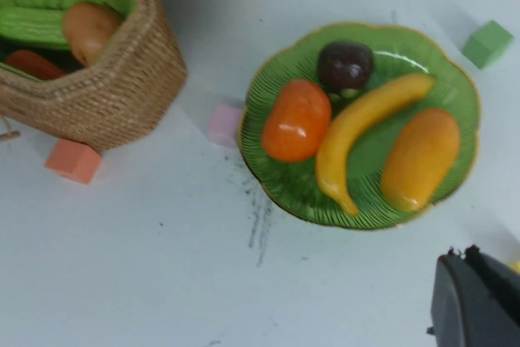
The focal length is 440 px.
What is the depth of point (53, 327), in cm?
44.0
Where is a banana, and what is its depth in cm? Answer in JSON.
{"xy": [405, 90], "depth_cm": 45.1}
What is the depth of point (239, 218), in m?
0.47
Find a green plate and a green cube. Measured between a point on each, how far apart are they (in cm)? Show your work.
Green plate: pixel (408, 53), depth ≈ 48.1 cm
Green cube: pixel (488, 41), depth ≈ 47.7 cm
Difference in the image plane ≈ 8.7 cm
Depth difference = 48.1 - 47.7 = 0.4 cm
Straight-line distance = √(difference in the image plane² + depth difference²) = √(8.7² + 0.4²) = 8.7 cm
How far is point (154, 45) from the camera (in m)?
0.44
